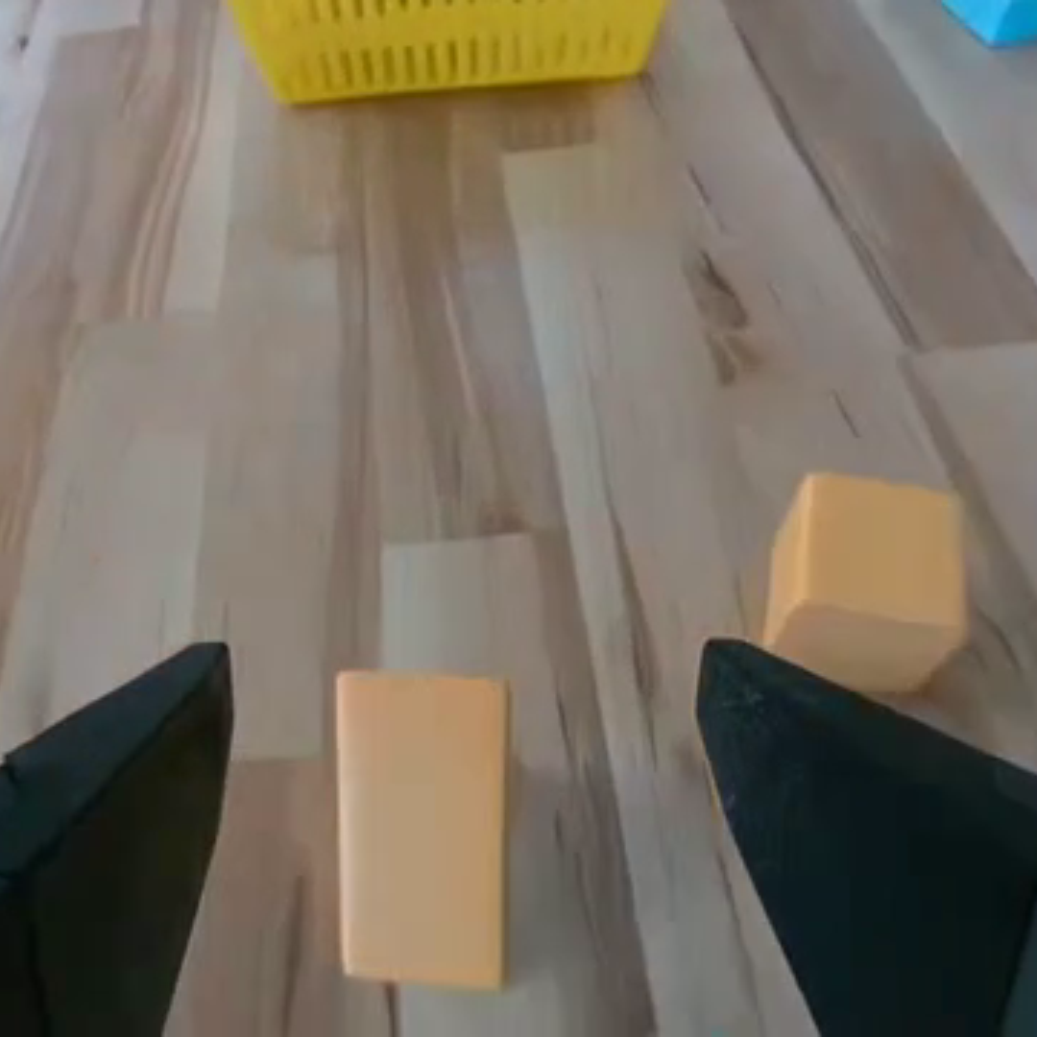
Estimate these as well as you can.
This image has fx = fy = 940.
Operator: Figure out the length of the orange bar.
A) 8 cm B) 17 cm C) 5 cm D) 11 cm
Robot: C) 5 cm
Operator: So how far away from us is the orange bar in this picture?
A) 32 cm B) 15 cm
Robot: B) 15 cm
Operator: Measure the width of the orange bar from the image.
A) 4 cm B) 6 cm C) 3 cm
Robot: C) 3 cm
